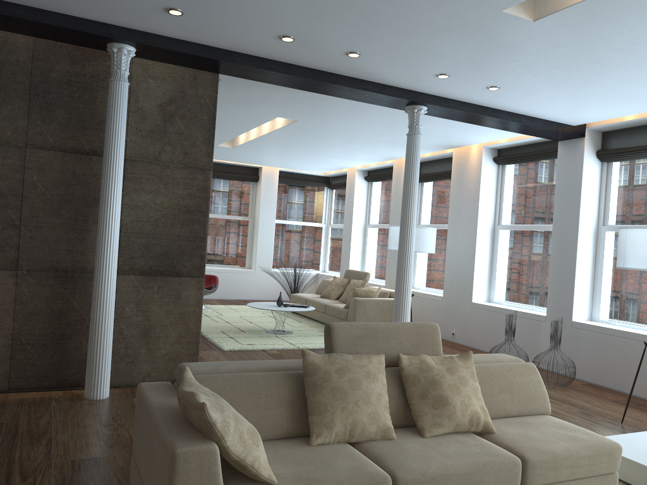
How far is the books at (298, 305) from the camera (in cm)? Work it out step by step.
Opposite edges: (287, 304), (309, 306)
Actual span ≈ 32.9 cm
Apparent span = √((309 − 287)² + (306 − 304)²) = 22 px
Focal length ≈ 560 px
Depth = focal length × actual span ÷ apparent span = 560 × 32.9 ÷ 22 = 837.5 cm
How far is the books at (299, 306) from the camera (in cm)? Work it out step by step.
Opposite edges: (288, 305), (308, 307)
Actual span ≈ 29.8 cm
Apparent span = √((308 − 288)² + (307 − 305)²) = 20 px
Depth = focal length × actual span ÷ apparent span = 560 × 29.8 ÷ 20 = 834.4 cm
